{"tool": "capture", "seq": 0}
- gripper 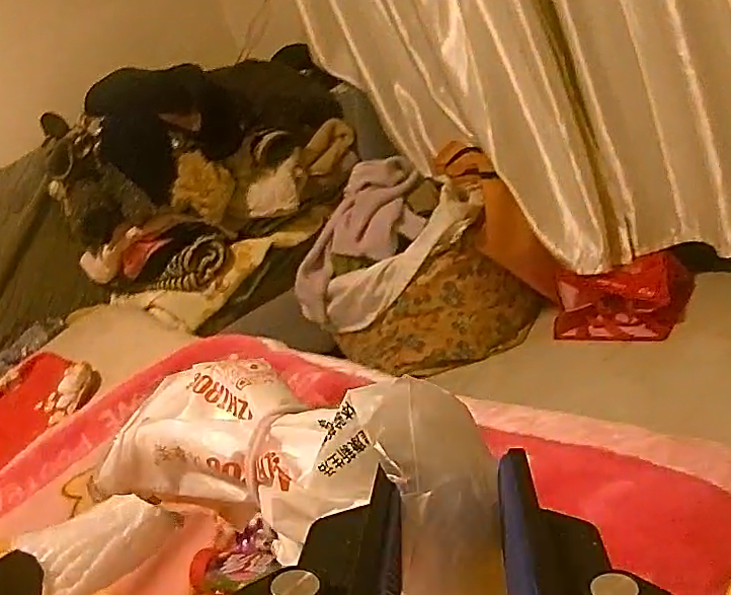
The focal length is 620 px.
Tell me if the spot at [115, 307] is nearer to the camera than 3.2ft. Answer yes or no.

no

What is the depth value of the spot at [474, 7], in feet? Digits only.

5

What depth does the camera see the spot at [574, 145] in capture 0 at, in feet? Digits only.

4

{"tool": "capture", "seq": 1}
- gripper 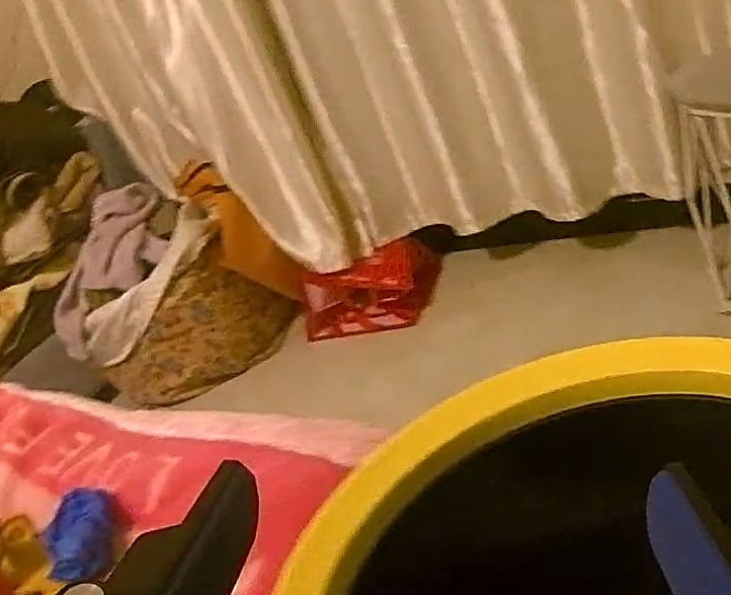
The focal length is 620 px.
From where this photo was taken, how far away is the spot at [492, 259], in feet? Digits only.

5

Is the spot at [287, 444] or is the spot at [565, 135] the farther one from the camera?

spot at [565, 135]

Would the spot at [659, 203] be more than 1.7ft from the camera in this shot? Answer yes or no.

yes

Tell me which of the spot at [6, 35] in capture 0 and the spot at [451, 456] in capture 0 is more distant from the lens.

spot at [6, 35] in capture 0

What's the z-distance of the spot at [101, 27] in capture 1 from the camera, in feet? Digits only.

5

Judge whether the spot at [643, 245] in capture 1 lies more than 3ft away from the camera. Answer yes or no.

yes

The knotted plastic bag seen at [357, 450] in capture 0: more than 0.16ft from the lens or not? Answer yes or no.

yes

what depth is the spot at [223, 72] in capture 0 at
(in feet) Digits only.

7

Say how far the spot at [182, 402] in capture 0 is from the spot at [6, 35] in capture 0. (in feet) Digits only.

9

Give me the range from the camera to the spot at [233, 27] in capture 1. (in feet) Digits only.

4

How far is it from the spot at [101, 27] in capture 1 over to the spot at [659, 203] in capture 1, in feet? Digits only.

5

